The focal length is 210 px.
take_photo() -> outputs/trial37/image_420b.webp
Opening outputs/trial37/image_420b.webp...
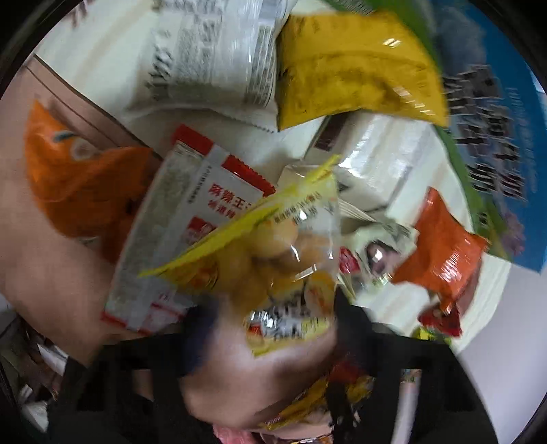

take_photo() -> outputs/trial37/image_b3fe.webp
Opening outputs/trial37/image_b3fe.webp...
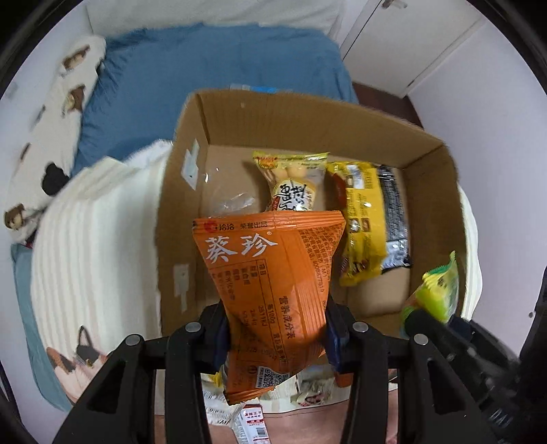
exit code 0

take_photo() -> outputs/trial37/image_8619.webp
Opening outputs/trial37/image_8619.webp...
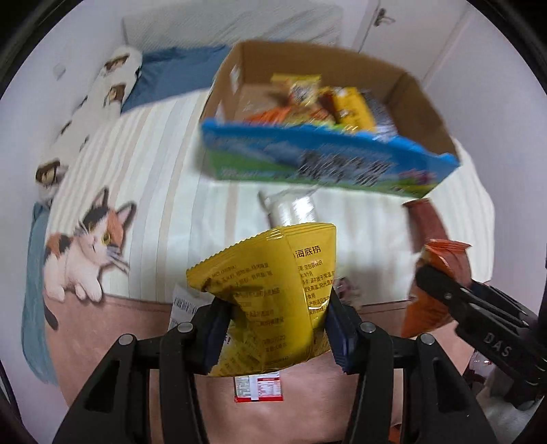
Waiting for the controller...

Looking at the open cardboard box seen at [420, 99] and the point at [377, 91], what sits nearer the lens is the open cardboard box seen at [420, 99].
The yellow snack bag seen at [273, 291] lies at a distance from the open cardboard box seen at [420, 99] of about 42 centimeters.
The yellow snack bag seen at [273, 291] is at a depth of 9 centimeters.
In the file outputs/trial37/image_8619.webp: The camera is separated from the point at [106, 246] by 25 centimeters.
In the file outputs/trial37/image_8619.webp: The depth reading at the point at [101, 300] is 24 centimeters.
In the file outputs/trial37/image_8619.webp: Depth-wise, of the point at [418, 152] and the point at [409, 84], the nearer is the point at [418, 152].
